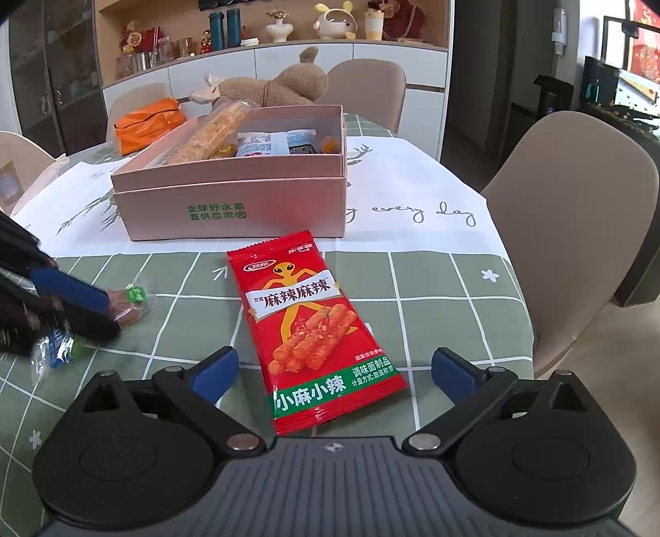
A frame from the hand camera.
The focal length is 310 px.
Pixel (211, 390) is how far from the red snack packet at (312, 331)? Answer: They're about 6.7 centimetres apart.
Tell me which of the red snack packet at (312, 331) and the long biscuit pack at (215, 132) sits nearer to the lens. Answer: Should be the red snack packet.
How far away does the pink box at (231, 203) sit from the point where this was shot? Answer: The pink box at (231, 203) sits about 21.4 centimetres away.
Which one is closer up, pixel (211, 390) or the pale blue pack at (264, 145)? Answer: Pixel (211, 390), it seems.
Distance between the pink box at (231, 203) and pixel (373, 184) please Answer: Around 15.6 centimetres, point to point.
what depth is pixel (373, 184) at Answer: It's 30.8 centimetres away.
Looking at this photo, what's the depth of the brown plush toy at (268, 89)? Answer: I'd say 45.7 centimetres.
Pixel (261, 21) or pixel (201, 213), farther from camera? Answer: Pixel (261, 21) is further.
